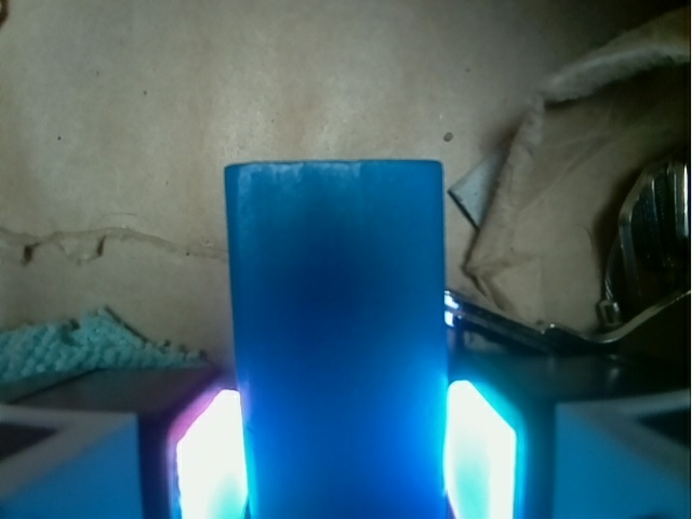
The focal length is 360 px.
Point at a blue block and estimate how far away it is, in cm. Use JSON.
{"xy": [336, 346], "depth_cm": 4.9}
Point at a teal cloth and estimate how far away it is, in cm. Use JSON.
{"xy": [76, 344], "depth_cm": 6.0}
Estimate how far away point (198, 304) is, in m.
0.062
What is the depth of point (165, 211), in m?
0.060
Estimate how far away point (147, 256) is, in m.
0.061
